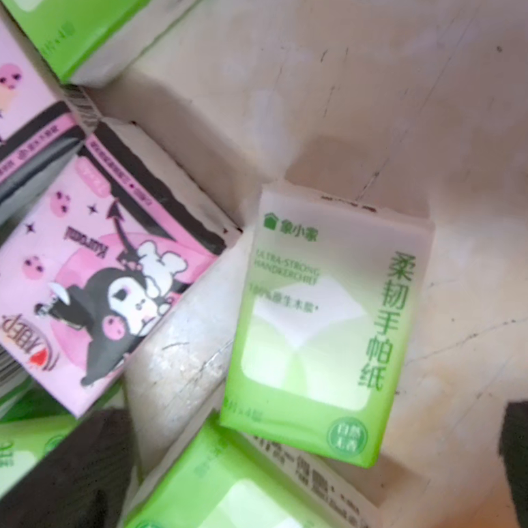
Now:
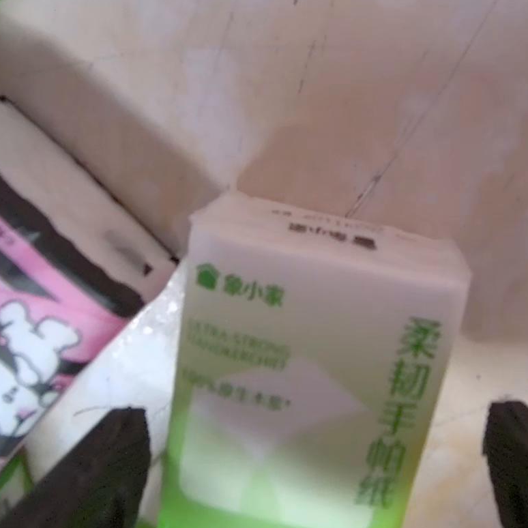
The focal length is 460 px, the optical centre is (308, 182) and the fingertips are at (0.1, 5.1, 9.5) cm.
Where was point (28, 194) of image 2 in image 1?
[158, 176]
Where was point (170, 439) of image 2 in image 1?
[237, 337]
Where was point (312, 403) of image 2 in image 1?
[332, 308]
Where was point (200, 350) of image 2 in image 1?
[263, 270]
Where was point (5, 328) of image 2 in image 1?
[141, 259]
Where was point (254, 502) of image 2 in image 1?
[291, 381]
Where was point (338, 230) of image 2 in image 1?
[352, 202]
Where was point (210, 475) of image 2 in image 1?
[262, 359]
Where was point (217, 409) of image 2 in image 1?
[271, 311]
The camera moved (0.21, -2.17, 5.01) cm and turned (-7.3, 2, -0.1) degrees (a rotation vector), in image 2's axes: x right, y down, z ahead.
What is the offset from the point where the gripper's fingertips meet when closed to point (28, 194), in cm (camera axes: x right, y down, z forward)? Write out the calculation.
Same point in image 1: (158, 176)
Lens distortion: small
With the camera's turn undone = (158, 176) rotated by (7.3, -2, 0.1) degrees = (138, 116)
Shift in x = 138 − 28 = 110 px
Pixels from centre = 138 − 308 = -170 px
Depth = (focal length × move right − pixels from centre × move ahead) / shift = (460 × 0.21 − (-170) × 5.01) / 110 = (96.6 − (-851.7)) / 110 = 948.3 / 110 = 8.6 cm
Right of the camera = (x − centre x) × depth / focal length = (28 − 308) × 8.6 / 460 = -5.2 cm
Down from the camera = (y − centre y) × depth / focal length = (194 − 182) × 8.6 / 460 = 0.2 cm
Offset = (right, down, depth) − fingertips = (-5.2, 0.2, 8.6) − (0.1, 5.1, 9.5) = (-5.3, -4.9, -0.9) cm
Is that point where the fingertips would close? no
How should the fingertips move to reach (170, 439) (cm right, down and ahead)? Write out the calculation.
Same point in image 1: (237, 337)
Lens distortion: small
With the camera's turn undone = (237, 337) rotated by (7.3, -2, 0.1) degrees = (223, 275)
Shift in y = 275 − 439 = -164 px
Pixels from centre = 275 − 182 = 93 px
Depth = (focal length × move down − pixels from centre × move ahead) / shift = (460 × (-2.17) − 93 × 5.01) / (-164) = (-998.2 − 465.93) / (-164) = -1464.13 / (-164) = 8.9 cm
Right of the camera ≈ -2.7 cm
Down from the camera ≈ 4.7 cm
Offset = (right, down, depth) − fingertips = (-2.7, 4.7, 8.9) − (0.1, 5.1, 9.5) = (-2.8, -0.4, -0.6) cm
Is that point where the fingertips would close? maybe
